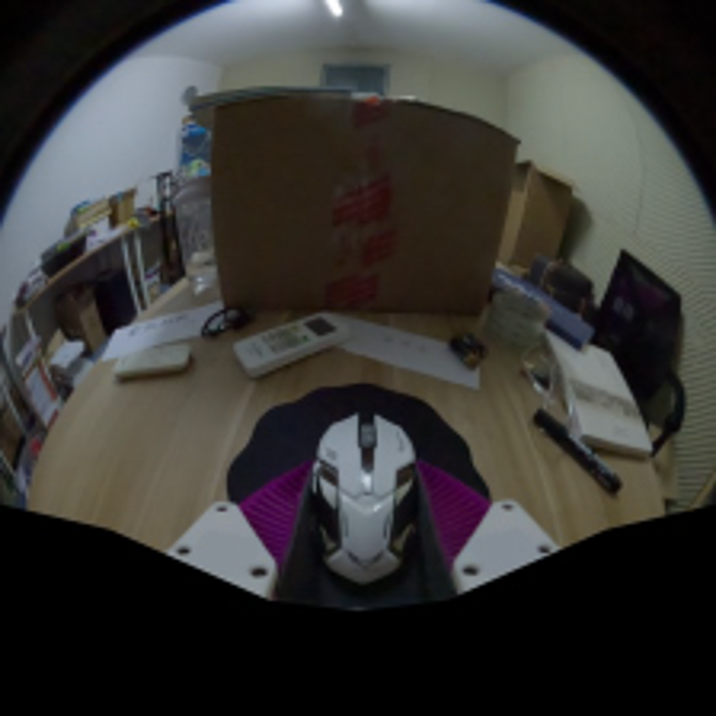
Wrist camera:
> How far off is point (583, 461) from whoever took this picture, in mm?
200
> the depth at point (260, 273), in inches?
14.2
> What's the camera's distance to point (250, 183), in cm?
28.2
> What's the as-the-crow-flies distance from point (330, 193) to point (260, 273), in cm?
14.5
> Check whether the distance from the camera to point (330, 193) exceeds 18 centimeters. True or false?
True
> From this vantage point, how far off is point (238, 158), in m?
0.257
